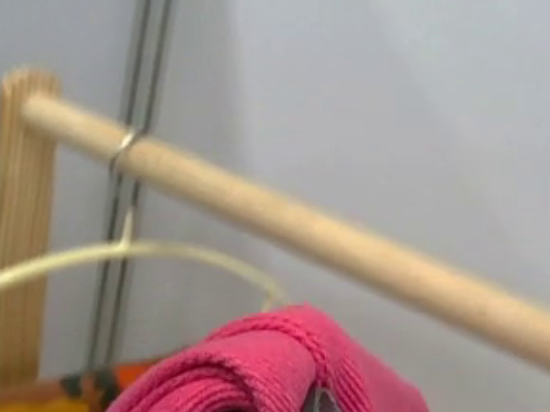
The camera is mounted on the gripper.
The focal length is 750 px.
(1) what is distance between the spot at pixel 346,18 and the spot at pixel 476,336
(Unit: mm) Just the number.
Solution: 425
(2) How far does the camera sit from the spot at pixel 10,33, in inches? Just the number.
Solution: 29.0
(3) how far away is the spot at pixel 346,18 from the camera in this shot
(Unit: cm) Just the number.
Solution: 72.4
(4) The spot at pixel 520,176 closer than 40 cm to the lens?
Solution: Nope
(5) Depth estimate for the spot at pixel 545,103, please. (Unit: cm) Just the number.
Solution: 62.2
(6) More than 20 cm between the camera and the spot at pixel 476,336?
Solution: Yep
